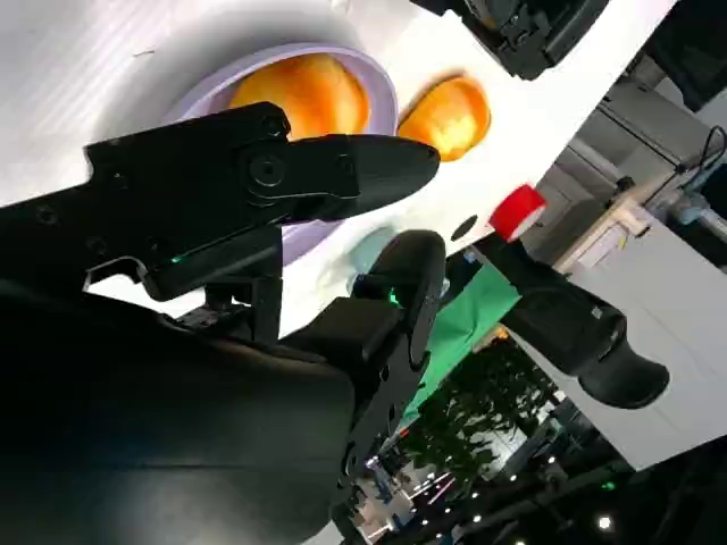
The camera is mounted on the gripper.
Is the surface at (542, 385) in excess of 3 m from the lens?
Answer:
Yes
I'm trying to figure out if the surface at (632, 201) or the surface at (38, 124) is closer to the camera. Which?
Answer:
The surface at (38, 124)
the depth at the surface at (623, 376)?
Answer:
1.38 m
